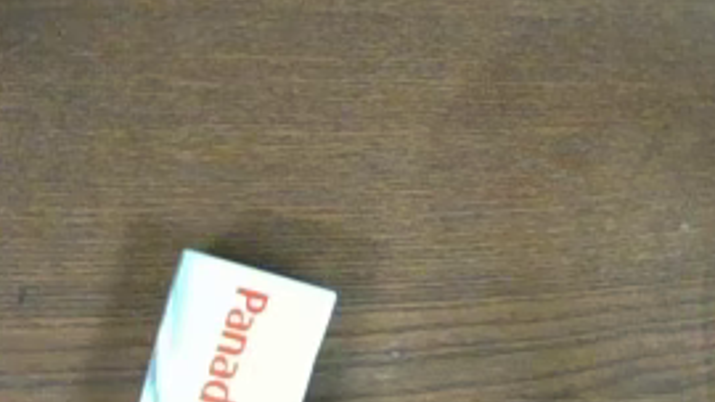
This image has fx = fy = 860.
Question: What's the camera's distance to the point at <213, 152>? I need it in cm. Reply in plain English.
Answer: The depth is 31.6 cm.

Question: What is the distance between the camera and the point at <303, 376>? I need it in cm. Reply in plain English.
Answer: Close to 26.8 cm.

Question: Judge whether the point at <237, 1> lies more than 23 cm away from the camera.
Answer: Yep

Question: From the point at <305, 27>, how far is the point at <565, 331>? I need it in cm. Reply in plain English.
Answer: Around 14.9 cm, point to point.

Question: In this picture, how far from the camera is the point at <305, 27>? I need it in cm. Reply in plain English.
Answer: It's 33.0 cm away.

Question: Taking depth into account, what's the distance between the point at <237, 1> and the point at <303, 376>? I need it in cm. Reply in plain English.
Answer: It's about 14.8 cm.

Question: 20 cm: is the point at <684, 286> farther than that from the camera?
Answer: Yep

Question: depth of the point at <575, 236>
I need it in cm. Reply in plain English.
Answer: Roughly 31.0 cm.

